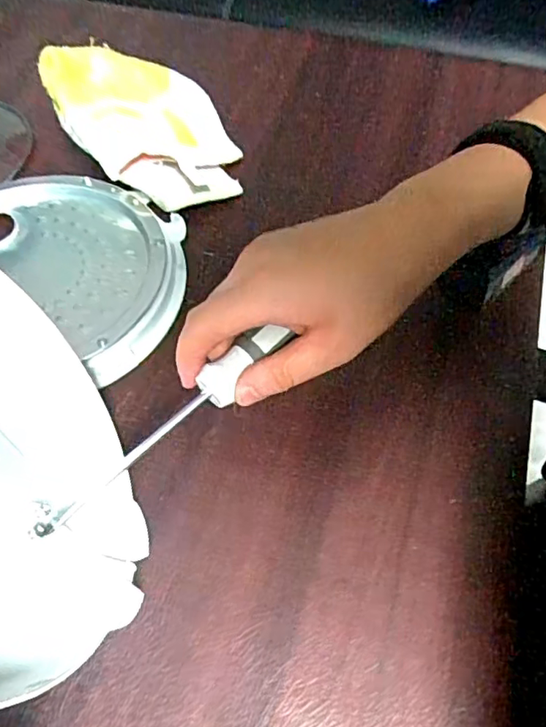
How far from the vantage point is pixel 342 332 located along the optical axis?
272 mm

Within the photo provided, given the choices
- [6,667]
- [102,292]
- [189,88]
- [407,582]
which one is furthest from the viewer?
[189,88]

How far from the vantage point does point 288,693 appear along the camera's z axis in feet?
0.870

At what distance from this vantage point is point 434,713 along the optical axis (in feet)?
0.850

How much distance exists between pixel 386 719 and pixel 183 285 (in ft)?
0.944

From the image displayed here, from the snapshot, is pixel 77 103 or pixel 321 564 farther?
pixel 77 103

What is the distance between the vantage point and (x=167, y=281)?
400 mm

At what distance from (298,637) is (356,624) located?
0.029m

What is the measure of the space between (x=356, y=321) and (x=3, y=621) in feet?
0.649

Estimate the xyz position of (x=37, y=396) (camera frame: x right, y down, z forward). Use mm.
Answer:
(-125, 18, 305)

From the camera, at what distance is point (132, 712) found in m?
0.262

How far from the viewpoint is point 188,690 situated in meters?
0.267

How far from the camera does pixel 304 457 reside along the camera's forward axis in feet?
1.100

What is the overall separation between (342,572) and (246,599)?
52mm

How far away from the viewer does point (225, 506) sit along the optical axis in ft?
1.050

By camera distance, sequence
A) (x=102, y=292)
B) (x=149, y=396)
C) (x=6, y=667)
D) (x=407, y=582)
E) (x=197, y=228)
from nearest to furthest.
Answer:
(x=6, y=667) < (x=407, y=582) < (x=149, y=396) < (x=102, y=292) < (x=197, y=228)

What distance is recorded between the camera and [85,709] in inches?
10.34

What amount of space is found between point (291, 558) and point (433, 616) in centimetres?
7.7

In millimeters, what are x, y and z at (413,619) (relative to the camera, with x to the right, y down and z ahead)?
(71, 129, 284)

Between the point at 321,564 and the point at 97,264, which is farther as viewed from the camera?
the point at 97,264

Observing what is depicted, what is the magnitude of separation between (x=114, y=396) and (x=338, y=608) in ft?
0.598

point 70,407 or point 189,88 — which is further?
point 189,88

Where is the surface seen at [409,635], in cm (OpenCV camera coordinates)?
(6.8, 13.5, 27.9)
